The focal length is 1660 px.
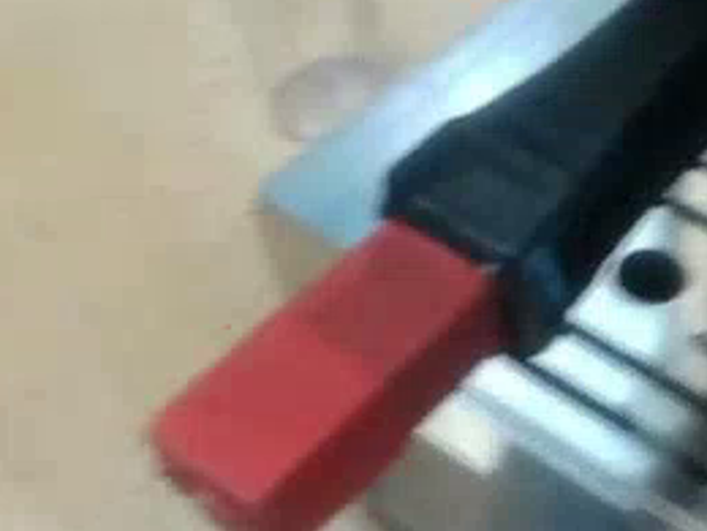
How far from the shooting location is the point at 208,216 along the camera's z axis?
53.5 cm

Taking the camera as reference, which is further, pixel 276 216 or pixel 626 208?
pixel 276 216

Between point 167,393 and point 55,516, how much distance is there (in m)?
0.050

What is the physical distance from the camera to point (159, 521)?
0.451 m

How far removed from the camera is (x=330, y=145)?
18.35 inches

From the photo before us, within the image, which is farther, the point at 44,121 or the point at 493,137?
the point at 44,121

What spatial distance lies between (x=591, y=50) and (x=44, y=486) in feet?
0.855

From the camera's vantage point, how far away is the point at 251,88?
57.7cm

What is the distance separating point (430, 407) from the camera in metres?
0.227

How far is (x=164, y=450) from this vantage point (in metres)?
0.215

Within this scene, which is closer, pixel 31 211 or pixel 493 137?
pixel 493 137

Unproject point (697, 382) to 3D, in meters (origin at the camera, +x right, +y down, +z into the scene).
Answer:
(0.080, 0.027, 0.384)

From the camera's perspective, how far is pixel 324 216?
45.2cm

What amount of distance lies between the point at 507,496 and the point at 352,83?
19.0 cm

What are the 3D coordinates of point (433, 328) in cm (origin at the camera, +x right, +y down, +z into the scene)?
(1.1, 0.8, 22.2)

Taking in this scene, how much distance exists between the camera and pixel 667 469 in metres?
0.368

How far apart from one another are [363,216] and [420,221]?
21.8 centimetres
